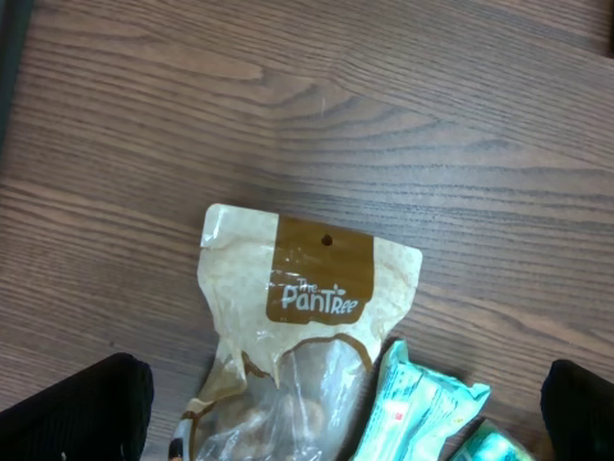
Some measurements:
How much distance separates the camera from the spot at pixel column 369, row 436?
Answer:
about 27.8cm
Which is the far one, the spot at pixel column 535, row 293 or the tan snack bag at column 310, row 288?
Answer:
the spot at pixel column 535, row 293
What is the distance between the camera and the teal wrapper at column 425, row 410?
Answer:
about 27.3cm
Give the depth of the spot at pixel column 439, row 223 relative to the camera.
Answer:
about 30.0cm
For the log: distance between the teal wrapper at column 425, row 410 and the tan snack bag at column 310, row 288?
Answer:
about 11.7cm
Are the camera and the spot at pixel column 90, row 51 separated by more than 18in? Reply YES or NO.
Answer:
NO
